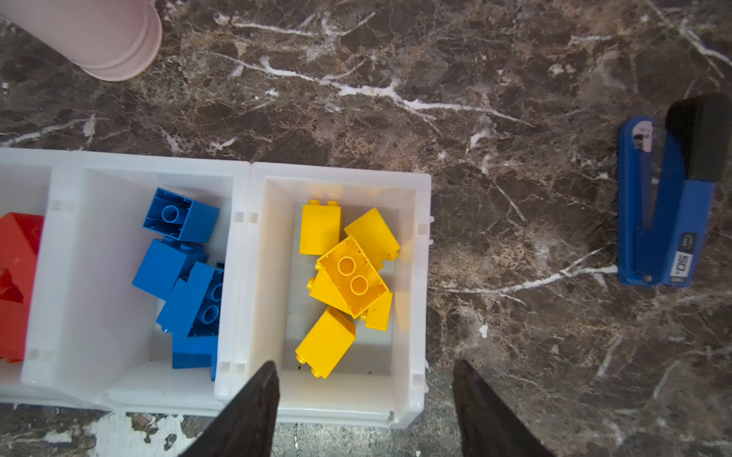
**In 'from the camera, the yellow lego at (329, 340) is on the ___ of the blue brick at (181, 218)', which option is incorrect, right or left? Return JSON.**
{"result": "left"}

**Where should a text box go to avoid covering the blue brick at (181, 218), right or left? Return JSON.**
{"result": "right"}

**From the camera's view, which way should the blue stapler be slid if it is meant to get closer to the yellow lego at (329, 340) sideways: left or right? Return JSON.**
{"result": "left"}

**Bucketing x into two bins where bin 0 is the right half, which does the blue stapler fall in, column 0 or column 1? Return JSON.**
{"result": "column 0"}

